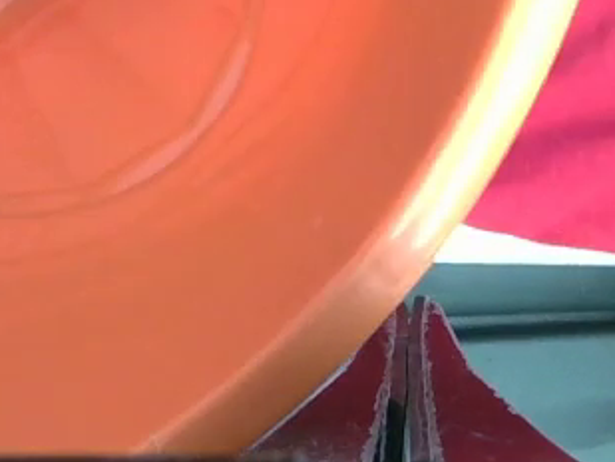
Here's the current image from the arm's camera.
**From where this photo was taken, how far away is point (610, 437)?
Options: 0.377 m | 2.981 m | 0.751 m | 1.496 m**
0.377 m

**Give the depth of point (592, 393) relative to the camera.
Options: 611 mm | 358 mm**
358 mm

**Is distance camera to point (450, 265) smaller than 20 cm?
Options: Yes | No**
No

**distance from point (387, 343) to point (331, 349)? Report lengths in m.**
0.019 m

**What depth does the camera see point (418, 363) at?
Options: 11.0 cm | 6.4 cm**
11.0 cm

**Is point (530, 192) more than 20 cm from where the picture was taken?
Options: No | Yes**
Yes

